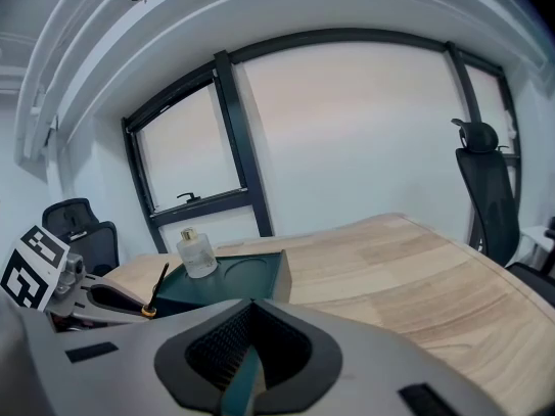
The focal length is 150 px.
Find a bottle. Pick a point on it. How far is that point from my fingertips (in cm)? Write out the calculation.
Where the fingertips would meet: at (247, 292), depth ≈ 10.7 cm
Bottle: at (195, 250), depth ≈ 27.4 cm
Ahead = object depth - fingertip depth = 27.4 - 10.7 = 16.7 cm
Right of the fingertips ≈ -10.8 cm
Down from the fingertips ≈ 0.4 cm
Distance = √(ahead² + right² + down²) = √(16.7² + (-10.8)² + 0.4²) = 19.9 cm
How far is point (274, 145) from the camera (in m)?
0.80
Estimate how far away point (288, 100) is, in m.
0.71
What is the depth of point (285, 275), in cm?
26.4
